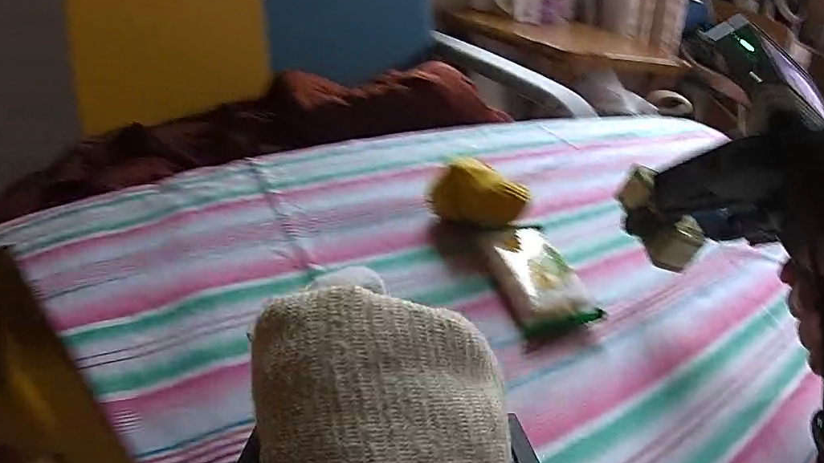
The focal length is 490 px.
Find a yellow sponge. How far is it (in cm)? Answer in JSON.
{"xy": [471, 191], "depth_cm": 35.1}
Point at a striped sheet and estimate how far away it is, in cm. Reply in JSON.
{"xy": [676, 408], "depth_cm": 24.5}
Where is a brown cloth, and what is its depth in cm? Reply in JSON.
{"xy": [301, 111], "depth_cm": 68.7}
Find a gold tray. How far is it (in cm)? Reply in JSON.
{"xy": [34, 397], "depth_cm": 23.1}
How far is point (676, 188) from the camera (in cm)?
21.0
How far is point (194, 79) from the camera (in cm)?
82.2
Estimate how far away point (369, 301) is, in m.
0.104
